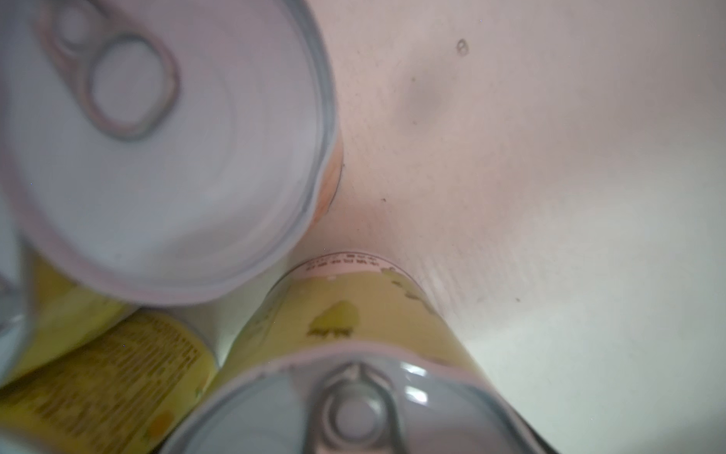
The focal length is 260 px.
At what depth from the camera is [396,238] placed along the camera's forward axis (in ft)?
0.392

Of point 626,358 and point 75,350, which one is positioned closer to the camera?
point 75,350

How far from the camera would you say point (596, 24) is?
0.368 ft

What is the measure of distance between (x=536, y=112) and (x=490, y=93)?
2.1 centimetres

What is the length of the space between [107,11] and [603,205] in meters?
0.177

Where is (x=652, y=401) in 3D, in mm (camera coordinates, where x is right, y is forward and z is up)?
(142, 139, -80)

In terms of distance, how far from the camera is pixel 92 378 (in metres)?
0.079

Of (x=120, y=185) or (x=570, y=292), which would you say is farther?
(x=570, y=292)

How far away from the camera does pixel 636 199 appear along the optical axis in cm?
12.3

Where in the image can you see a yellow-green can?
[351,315]

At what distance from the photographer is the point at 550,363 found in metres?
0.133

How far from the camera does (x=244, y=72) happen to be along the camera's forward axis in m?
0.051

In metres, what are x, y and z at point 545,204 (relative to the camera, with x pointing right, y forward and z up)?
(0.081, 0.121, 0.010)

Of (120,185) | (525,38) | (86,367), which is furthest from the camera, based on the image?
(525,38)

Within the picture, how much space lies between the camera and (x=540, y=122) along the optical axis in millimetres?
116

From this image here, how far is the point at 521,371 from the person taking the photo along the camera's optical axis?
0.133 meters

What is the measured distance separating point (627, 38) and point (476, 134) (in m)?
0.069

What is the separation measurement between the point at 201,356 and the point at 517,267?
15.0 centimetres
